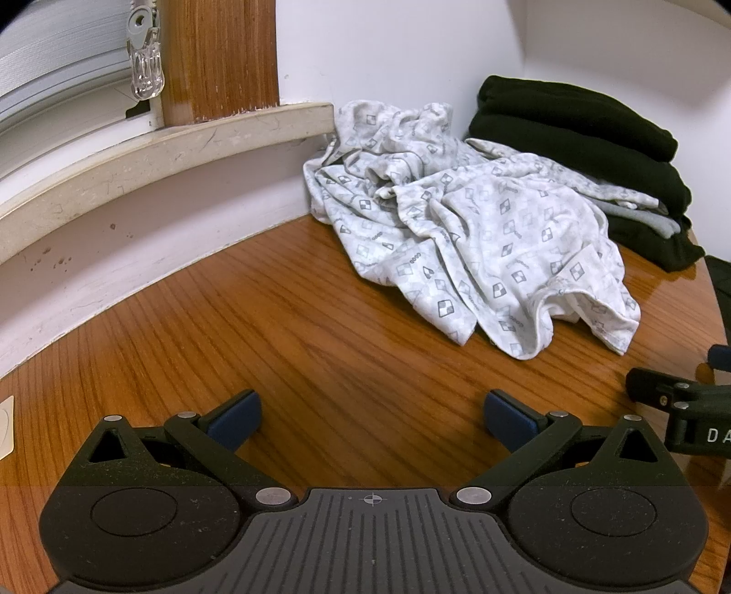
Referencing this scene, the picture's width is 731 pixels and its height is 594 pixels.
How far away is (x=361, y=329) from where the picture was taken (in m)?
0.196

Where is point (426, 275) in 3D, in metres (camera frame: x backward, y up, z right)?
(-0.202, 0.022, 0.033)

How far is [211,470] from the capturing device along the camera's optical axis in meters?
0.067

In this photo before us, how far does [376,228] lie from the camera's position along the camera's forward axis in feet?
0.887

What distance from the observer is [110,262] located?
192mm

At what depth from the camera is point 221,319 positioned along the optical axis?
20.0cm

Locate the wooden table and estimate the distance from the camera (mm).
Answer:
(283, 329), 194 mm

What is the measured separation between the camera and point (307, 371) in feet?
0.556

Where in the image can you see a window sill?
[150,155]

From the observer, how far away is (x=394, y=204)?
0.280 meters

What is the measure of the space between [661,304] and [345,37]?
39.5 cm

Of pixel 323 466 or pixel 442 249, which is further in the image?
pixel 442 249

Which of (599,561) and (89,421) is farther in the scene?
(89,421)

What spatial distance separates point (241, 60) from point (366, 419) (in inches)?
10.09

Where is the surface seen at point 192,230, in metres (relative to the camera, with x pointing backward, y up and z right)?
(-0.239, 0.065, -0.141)

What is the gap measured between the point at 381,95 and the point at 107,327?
1.161 ft

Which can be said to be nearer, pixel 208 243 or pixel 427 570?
pixel 427 570

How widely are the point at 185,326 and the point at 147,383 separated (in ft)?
0.158

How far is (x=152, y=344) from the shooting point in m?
0.181
